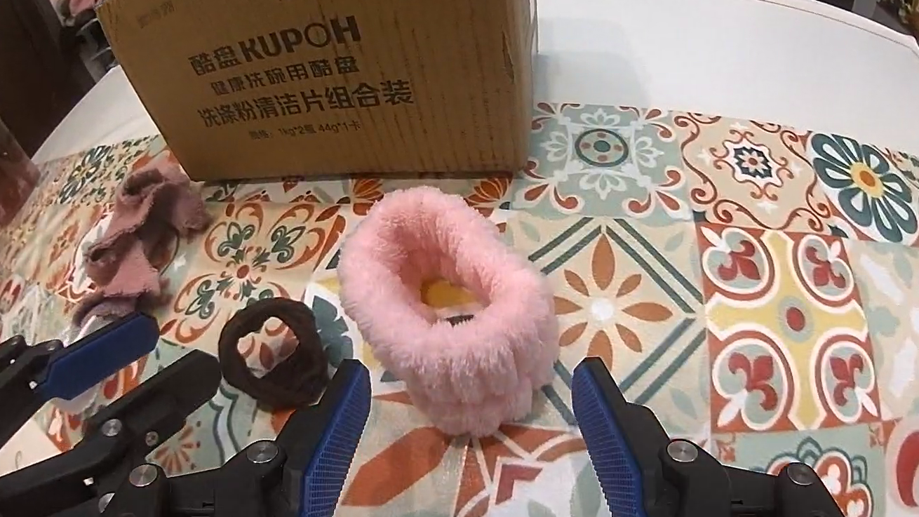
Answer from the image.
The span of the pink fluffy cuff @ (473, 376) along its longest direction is 8.2 cm.
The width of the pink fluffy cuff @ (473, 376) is 5.1 cm.
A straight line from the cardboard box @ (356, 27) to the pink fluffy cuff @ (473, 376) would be 14.0 cm long.
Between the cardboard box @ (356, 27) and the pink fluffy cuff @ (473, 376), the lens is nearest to the pink fluffy cuff.
